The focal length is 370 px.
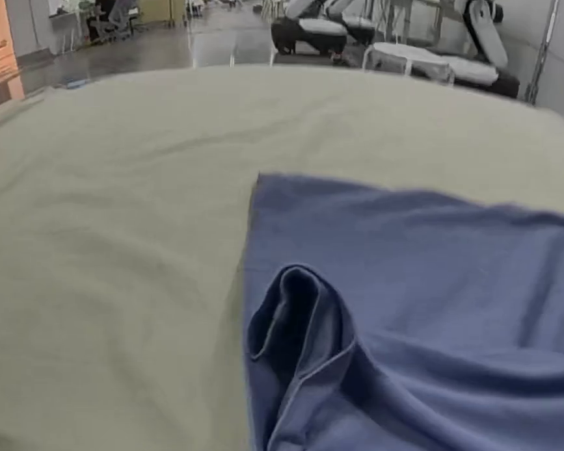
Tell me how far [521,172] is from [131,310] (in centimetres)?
45.9

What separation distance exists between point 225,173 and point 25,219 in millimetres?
189

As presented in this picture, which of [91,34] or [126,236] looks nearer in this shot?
[126,236]

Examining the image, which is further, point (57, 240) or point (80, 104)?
point (80, 104)

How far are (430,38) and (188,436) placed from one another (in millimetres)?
5482

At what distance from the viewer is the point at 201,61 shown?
11.704 feet

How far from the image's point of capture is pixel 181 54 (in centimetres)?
405.0

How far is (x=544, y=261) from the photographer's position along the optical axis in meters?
0.217

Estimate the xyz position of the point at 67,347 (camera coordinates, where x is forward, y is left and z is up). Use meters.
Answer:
(0.176, 0.121, -0.062)

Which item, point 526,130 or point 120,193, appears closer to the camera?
point 120,193

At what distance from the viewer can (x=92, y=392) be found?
15.5 centimetres

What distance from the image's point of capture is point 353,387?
0.136 metres

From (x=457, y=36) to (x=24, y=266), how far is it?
16.266 ft

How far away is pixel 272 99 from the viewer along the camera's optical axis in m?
0.555

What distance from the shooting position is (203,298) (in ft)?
0.690

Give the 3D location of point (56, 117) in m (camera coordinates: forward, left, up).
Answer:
(0.552, 0.376, 0.204)

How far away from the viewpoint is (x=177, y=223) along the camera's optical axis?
273mm

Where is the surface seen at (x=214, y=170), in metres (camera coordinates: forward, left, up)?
(0.347, 0.062, 0.053)

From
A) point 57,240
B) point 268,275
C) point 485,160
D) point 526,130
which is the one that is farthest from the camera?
point 526,130

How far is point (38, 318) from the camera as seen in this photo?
7.60 inches

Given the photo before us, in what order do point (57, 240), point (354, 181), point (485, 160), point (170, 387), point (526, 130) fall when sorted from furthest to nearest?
point (526, 130), point (485, 160), point (354, 181), point (57, 240), point (170, 387)

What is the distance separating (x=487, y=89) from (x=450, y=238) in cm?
240.4

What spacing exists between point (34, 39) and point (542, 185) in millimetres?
7485
